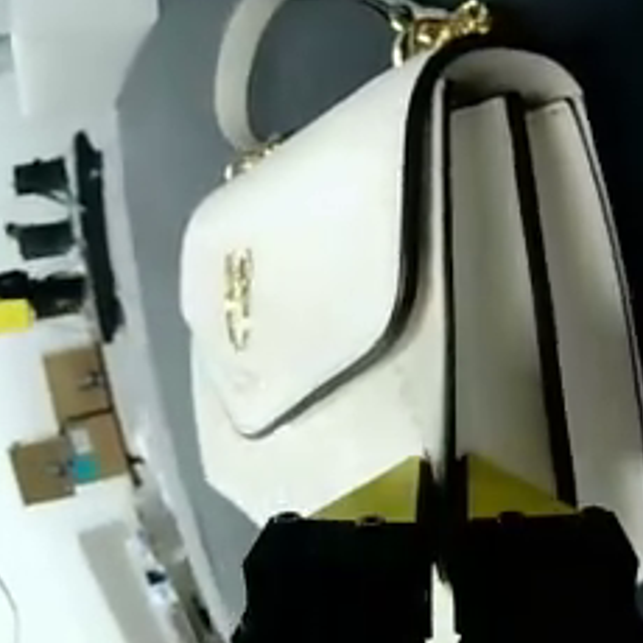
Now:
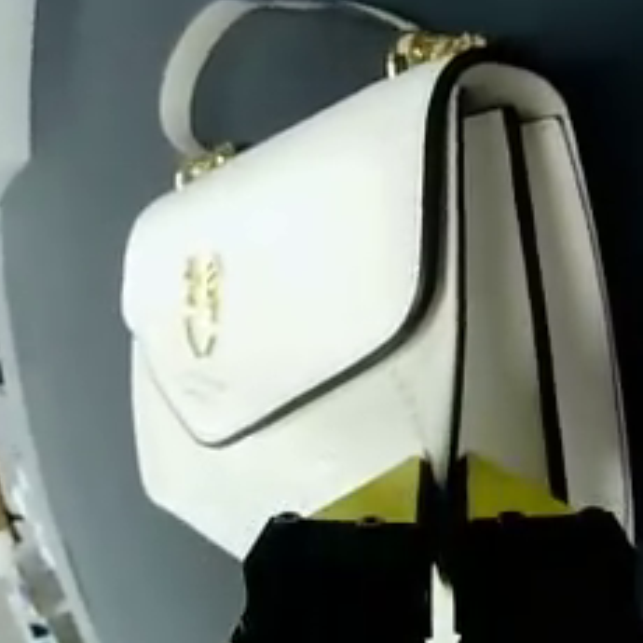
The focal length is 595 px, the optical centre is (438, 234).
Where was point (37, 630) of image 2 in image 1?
[154, 577]
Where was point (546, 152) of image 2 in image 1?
moved
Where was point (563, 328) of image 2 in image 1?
moved
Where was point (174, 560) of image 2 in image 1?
hidden
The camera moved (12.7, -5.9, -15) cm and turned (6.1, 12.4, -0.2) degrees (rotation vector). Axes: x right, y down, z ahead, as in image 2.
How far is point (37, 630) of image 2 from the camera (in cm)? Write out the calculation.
Match in image 1: (154, 577)
Lens distortion: too large to triangulate
Estimated depth ≈ 192.1 cm
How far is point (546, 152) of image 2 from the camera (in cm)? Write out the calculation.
Match in image 1: it moved, so can't triangulate
Estimated depth ≈ 14.6 cm
